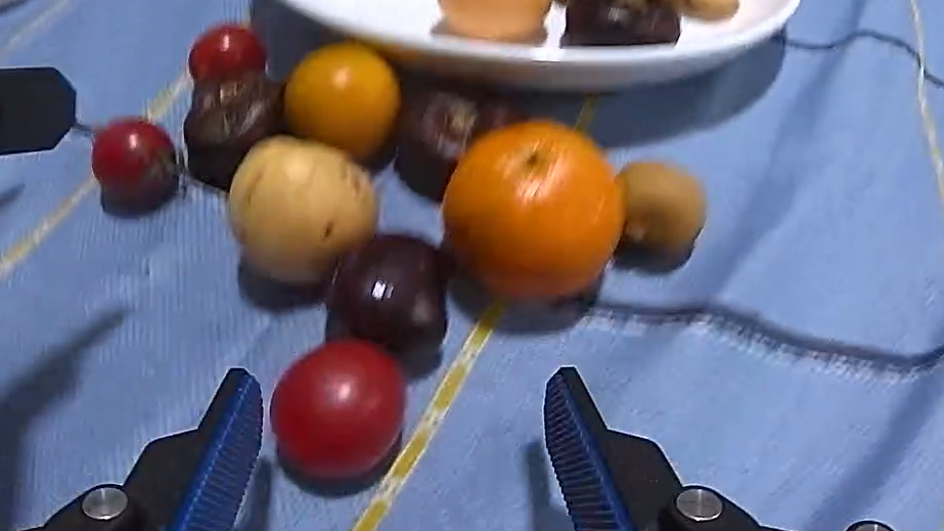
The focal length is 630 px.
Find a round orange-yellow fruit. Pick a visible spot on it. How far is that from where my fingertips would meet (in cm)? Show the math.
Where the fingertips would meet: pixel (411, 396), depth ≈ 12.9 cm
Round orange-yellow fruit: pixel (535, 202), depth ≈ 14.6 cm
Forward = object depth − fingertip depth = 14.6 − 12.9 = 1.7 cm
Right of the fingertips ≈ 2.9 cm
Down from the fingertips ≈ -4.1 cm
Total distance = √(forward² + right² + down²) = √(1.7² + 2.9² + (-4.1)²) = 5.3 cm
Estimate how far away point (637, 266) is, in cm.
17.3
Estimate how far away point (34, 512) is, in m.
0.135
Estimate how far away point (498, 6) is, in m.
0.230
